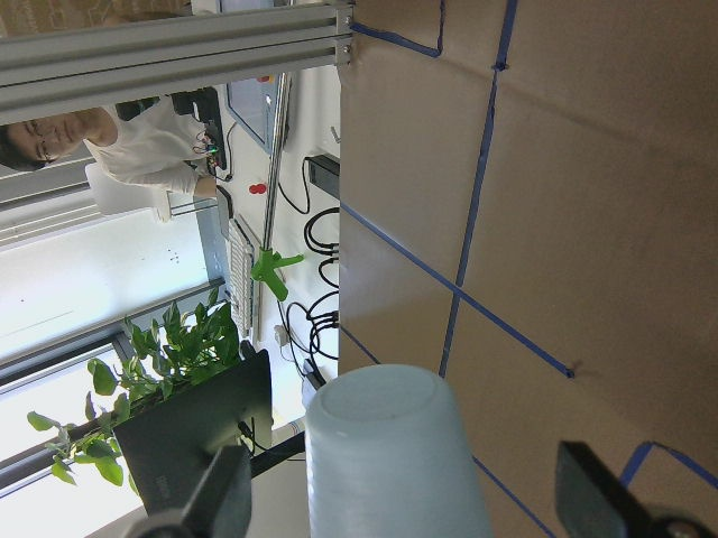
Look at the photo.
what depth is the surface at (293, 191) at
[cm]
102.3
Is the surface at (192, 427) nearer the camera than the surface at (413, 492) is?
No
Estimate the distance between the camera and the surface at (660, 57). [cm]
34.8
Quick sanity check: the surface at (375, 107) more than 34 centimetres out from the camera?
Yes
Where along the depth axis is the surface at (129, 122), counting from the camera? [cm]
148.6
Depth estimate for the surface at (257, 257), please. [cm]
128.5
